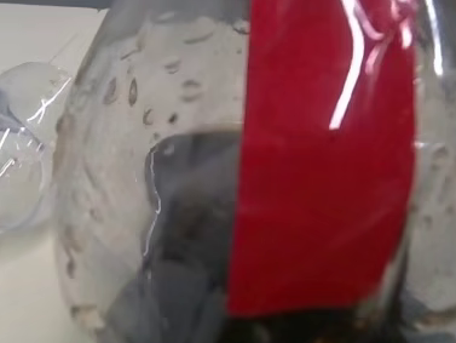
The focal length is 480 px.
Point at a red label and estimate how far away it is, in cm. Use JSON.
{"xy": [327, 169], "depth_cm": 6.9}
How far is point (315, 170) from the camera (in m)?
0.069
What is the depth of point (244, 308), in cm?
6.8
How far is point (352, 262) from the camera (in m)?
0.068
